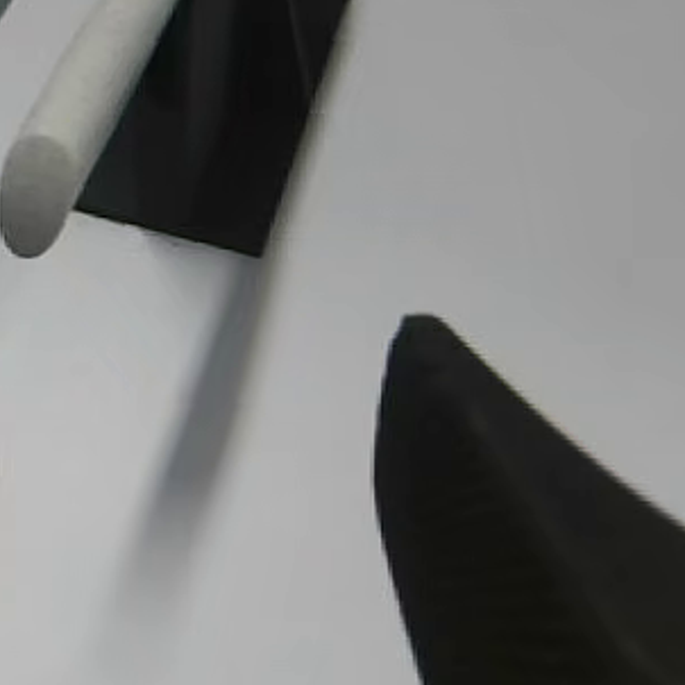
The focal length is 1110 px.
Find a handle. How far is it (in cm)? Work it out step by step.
Pixel: (64, 137)
Opposite edges: (68, 47), (135, 82)
Apparent span = sqrt((135 - 68)^2 + (82 - 47)^2) = 76 px
Actual span: about 1.9 cm
Depth = focal length * actual span / apparent span = 1110 * 1.9 / 76 = 27.8 cm
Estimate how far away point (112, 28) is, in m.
0.286
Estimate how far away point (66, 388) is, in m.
0.385
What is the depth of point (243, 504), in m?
0.361
